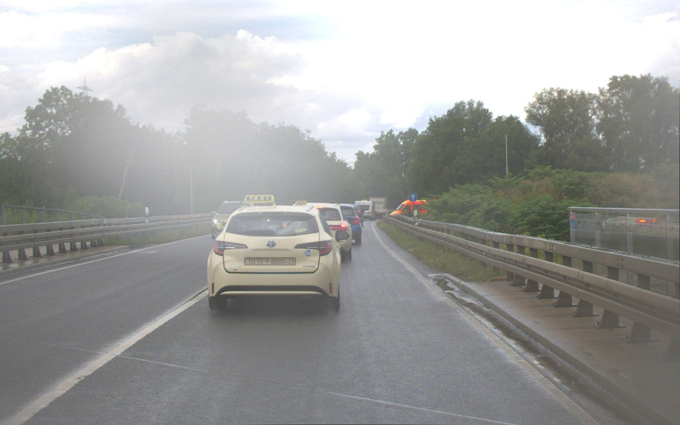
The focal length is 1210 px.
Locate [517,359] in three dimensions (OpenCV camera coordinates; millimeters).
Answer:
(1691, 1414, 11429)

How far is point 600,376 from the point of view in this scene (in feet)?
33.1

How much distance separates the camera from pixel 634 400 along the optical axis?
349 inches

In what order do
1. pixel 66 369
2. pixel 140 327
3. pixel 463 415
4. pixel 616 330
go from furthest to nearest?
pixel 140 327
pixel 616 330
pixel 66 369
pixel 463 415

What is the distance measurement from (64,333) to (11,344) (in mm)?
975

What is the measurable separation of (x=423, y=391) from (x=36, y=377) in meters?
3.22

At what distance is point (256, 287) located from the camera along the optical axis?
15166 millimetres

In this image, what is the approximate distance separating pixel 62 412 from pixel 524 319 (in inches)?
300

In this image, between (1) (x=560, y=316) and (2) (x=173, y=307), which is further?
(2) (x=173, y=307)

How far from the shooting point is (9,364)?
10.9 m

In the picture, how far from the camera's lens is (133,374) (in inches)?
410

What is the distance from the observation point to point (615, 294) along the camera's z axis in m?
12.2

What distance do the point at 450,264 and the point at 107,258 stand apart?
851 centimetres

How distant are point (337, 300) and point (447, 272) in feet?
34.8

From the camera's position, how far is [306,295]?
49.9ft

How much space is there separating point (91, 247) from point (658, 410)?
2733cm

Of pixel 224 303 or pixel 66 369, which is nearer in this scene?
pixel 66 369

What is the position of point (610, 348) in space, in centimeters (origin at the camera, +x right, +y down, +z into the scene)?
(258, 132, 1149)

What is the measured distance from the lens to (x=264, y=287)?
1515 centimetres

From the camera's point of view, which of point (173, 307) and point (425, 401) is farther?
point (173, 307)

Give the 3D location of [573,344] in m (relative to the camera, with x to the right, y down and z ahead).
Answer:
(2.36, 1.35, 12.13)

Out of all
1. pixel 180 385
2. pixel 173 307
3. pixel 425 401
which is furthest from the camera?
pixel 173 307

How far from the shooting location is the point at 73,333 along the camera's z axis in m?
13.4
